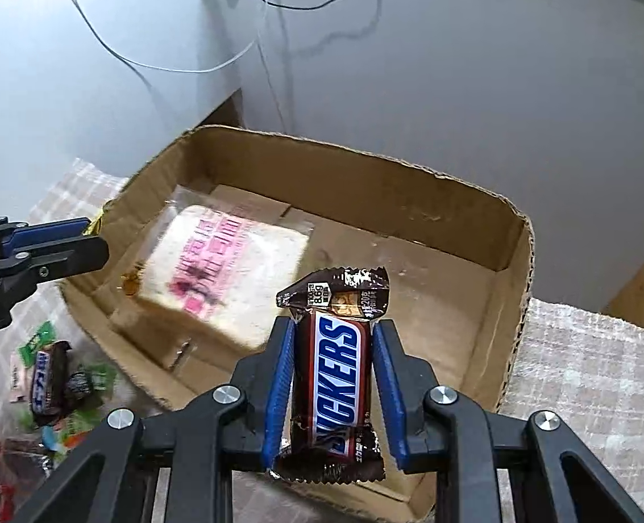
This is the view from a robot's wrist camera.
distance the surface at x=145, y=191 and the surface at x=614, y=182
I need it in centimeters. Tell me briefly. The surface at x=614, y=182 lies at a distance from the surface at x=145, y=191 of about 68.8 cm.
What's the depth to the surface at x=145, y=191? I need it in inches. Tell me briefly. The camera sees the surface at x=145, y=191 at a depth of 9.6 in.
